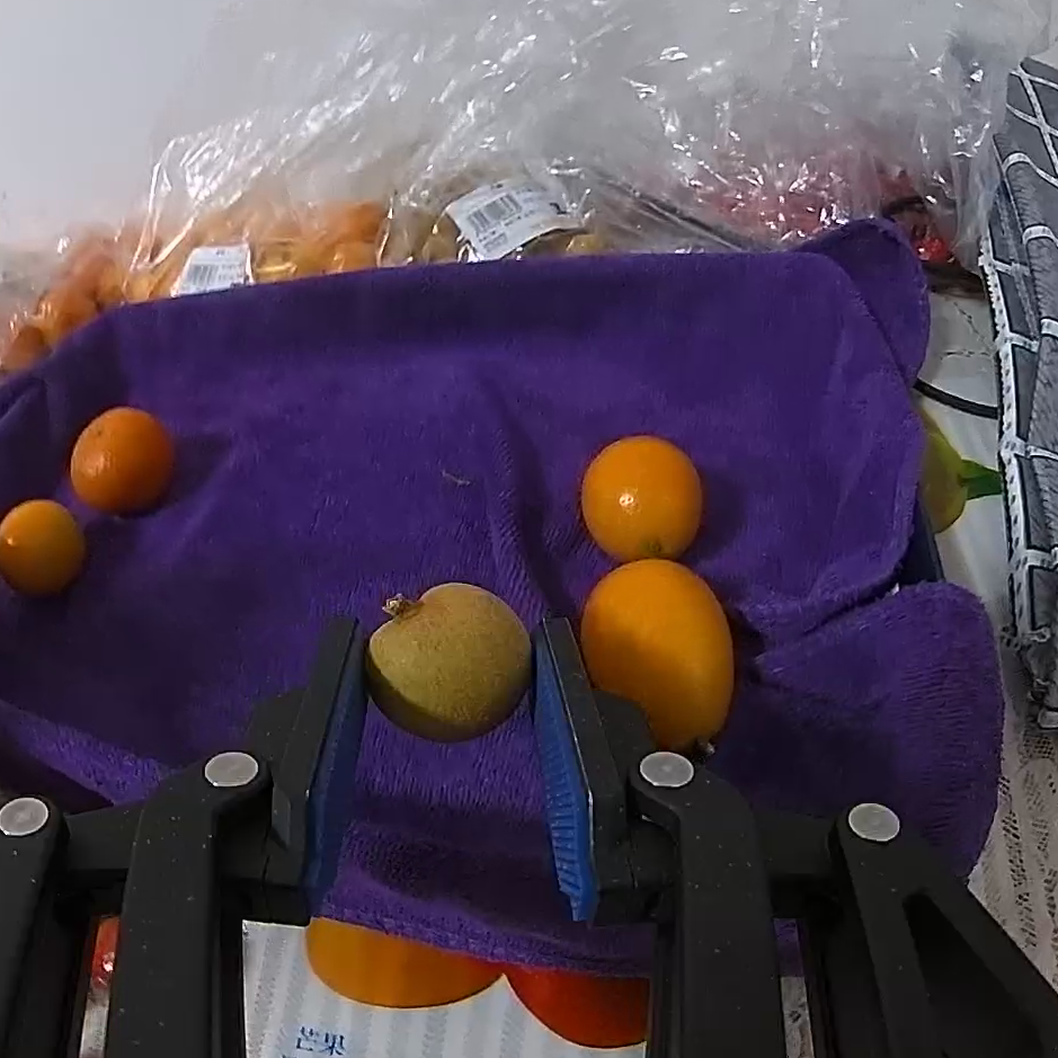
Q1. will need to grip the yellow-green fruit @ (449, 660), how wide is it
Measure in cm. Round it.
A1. From the image, the width of the yellow-green fruit @ (449, 660) is estimated at 3 cm.

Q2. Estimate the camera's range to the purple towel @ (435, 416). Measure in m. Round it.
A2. The purple towel @ (435, 416) has a depth from the camera of 0.24 m.

